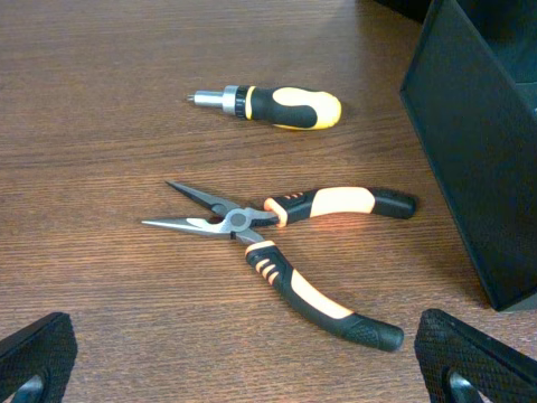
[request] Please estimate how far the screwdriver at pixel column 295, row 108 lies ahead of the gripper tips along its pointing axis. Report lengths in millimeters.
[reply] The screwdriver at pixel column 295, row 108 is 184 mm ahead.
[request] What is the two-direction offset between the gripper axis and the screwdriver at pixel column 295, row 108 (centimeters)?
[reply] Move 3.3 cm to the right and 2.0 cm up.
